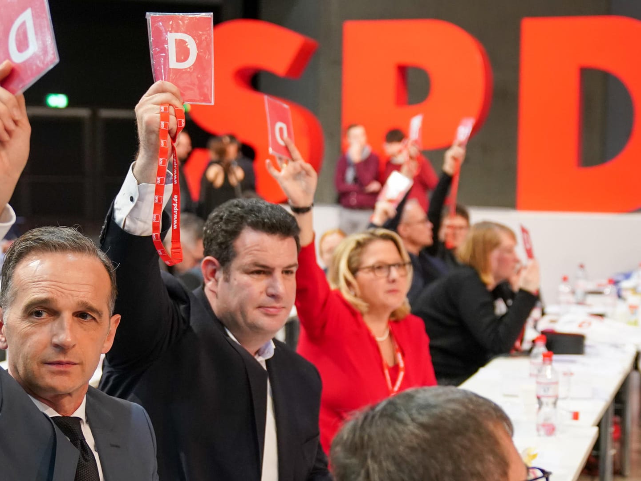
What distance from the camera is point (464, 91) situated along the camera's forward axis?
26.4ft

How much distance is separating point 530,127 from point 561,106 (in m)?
0.32

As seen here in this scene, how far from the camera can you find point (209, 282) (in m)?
2.05

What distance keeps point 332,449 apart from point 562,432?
198 centimetres

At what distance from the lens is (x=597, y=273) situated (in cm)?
823

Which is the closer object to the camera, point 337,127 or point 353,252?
point 353,252

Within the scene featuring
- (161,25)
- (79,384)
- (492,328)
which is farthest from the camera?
(492,328)

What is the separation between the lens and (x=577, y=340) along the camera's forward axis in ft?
13.7

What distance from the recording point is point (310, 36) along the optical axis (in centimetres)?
1046

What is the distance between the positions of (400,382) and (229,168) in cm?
534

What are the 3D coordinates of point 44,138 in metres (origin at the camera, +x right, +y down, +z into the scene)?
(-4.83, -1.79, 15.00)

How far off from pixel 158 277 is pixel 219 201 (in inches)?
251

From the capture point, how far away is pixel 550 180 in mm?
8119

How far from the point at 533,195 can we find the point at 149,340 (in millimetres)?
6814

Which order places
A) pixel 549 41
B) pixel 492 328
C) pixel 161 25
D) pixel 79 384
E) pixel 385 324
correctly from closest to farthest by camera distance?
pixel 79 384
pixel 161 25
pixel 385 324
pixel 492 328
pixel 549 41

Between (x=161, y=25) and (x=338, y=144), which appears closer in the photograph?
(x=161, y=25)

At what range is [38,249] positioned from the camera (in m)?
1.39

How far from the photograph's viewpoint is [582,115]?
10.9m

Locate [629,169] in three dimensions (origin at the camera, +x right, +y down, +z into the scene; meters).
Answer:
(2.75, -0.64, 7.84)

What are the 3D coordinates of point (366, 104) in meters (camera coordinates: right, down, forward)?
(0.45, -1.33, 8.52)

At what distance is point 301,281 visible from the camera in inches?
108

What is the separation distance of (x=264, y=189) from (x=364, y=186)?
1339mm

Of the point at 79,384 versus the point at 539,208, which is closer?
the point at 79,384
